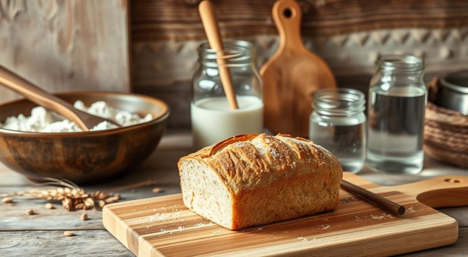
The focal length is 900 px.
The tall glass mason jar at 396,115 — real length (mm)? Reply in plain English.
It measures roughly 161 mm.
Determine the distance from the loaf of bread at 259,180 to the glass jar of milk at 216,100. Report lengths in mm. Reply in plain English.
They're about 296 mm apart.
Distance of the tall glass mason jar at 396,115 from the lens (mm)? Reply in plain English.
Roughly 1220 mm.
What is the distance between the tall glass mason jar at 396,115 and the wooden stick on board at 374,198, measured point to point (mm)? Reply in plain English.
Around 188 mm.
Sanity check: how long is the loaf of bread really (mm)? Reply in plain English.
Probably 184 mm.
